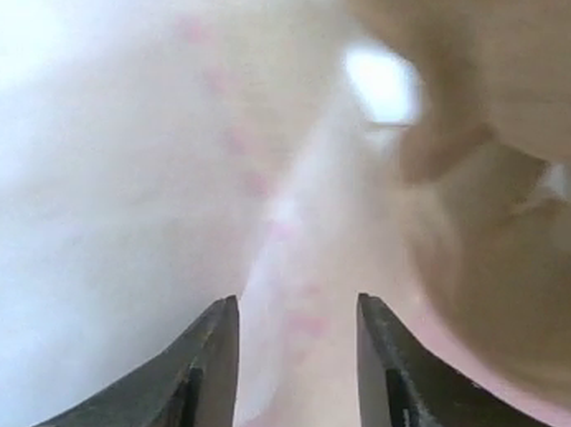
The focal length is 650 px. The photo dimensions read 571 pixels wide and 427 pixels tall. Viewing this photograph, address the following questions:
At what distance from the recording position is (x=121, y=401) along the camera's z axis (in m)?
0.086

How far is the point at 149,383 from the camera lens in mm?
92

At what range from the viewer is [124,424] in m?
0.077

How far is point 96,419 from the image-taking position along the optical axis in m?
0.079

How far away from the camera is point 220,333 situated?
12.0 centimetres

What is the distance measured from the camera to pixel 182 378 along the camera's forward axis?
9.4 cm
